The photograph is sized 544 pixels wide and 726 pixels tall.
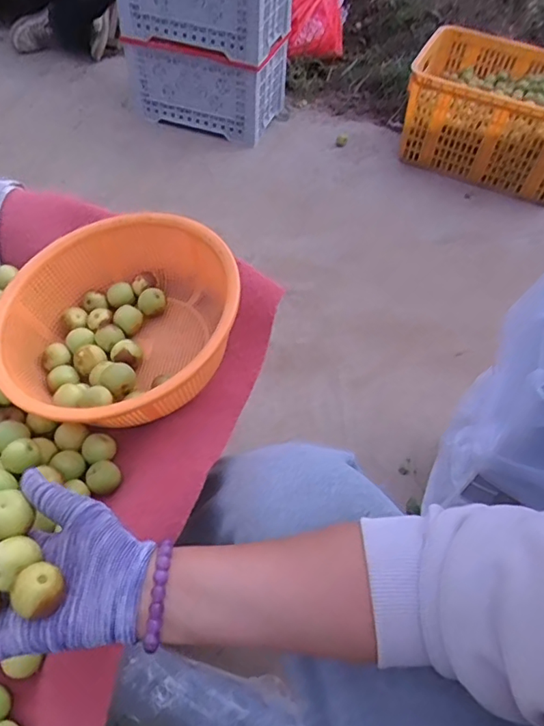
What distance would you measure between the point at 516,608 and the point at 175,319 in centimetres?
47.1

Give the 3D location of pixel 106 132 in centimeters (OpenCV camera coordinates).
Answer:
(-43.5, -60.4, 141.7)

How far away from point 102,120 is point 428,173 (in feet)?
2.87

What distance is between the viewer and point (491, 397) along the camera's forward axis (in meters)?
0.75

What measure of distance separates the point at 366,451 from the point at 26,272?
683 mm

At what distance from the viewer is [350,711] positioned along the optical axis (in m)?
0.40

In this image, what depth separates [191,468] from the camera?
0.52 meters

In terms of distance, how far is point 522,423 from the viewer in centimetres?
56.6

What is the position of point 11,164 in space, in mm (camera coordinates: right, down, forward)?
(-715, -546, 1483)

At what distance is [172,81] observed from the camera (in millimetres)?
1413

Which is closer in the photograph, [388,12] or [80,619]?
[80,619]

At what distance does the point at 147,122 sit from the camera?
1.52m

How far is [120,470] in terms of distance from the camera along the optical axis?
21.25 inches

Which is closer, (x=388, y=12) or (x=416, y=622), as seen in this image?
(x=416, y=622)

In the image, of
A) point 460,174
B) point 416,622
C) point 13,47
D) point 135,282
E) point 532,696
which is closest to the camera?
point 532,696

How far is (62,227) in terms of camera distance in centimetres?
67.7

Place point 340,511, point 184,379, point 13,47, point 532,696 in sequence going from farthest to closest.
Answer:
point 13,47 > point 184,379 > point 340,511 > point 532,696

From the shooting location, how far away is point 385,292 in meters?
1.45

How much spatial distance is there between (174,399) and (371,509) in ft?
0.71

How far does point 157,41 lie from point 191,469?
1.24m

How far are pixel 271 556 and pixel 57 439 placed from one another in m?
0.29

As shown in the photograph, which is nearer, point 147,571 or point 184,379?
point 147,571

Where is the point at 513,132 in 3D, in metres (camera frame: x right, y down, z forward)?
(0.501, -0.476, 1.118)
